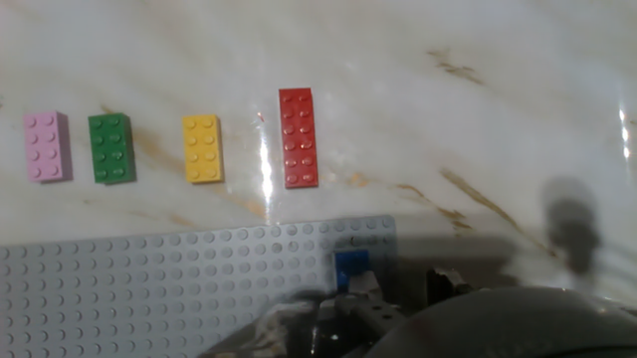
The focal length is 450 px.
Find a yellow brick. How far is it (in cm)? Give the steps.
Position in the image: (202, 149)
Edges: (201, 115), (205, 182)
Apparent size = √((205 − 201)² + (182 − 115)²) = 67 px
Real size ≈ 3.2 cm
Depth = focal length × real size / apparent size = 450 × 3.2 / 67 = 21.5 cm
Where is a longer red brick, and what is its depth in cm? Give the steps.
Position in the image: (298, 138)
Edges: (295, 89), (301, 187)
Apparent size = √((301 − 295)² + (187 − 89)²) = 98 px
Real size ≈ 4.9 cm
Depth = focal length × real size / apparent size = 450 × 4.9 / 98 = 22.5 cm
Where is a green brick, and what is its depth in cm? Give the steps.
Position in the image: (110, 149)
Edges: (108, 113), (115, 183)
Apparent size = √((115 − 108)² + (183 − 113)²) = 70 px
Real size ≈ 3.3 cm
Depth = focal length × real size / apparent size = 450 × 3.3 / 70 = 21.2 cm
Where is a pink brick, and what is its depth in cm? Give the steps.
Position in the image: (47, 146)
Edges: (44, 113), (50, 181)
Apparent size = √((50 − 44)² + (181 − 113)²) = 68 px
Real size ≈ 3.2 cm
Depth = focal length × real size / apparent size = 450 × 3.2 / 68 = 21.2 cm
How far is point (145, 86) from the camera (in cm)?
22.6
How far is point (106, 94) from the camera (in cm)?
22.5
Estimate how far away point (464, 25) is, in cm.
23.6
